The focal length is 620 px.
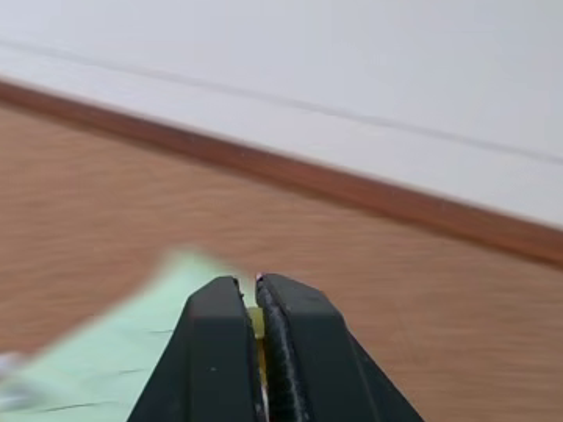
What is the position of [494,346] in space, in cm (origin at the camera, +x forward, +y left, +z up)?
(16.6, -5.4, -3.5)

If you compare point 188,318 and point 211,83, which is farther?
point 211,83

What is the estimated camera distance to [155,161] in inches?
9.04

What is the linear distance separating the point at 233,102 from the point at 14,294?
0.528ft

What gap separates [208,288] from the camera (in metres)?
0.090

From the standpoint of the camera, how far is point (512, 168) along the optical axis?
0.866ft

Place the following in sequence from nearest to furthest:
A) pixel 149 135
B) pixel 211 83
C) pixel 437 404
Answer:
1. pixel 437 404
2. pixel 149 135
3. pixel 211 83

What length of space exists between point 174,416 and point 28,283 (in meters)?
0.123

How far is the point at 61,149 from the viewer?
0.234 meters

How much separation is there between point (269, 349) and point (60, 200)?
14.7cm

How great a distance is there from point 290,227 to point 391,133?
0.331 ft

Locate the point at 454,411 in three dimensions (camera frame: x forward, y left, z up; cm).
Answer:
(14.7, -3.9, -4.7)

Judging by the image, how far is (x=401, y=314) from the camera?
0.172m

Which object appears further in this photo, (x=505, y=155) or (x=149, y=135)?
(x=505, y=155)

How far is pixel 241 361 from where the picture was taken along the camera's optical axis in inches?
2.79

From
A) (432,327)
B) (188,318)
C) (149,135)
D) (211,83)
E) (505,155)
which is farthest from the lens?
(211,83)

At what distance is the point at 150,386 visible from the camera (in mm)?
71

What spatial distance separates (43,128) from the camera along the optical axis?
24.7cm

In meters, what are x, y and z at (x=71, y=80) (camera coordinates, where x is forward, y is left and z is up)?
(0.312, 0.110, 0.068)

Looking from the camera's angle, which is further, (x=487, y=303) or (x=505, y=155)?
(x=505, y=155)

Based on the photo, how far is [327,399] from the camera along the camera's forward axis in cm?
6.7

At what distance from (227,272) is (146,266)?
2.5cm

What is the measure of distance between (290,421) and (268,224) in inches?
5.34
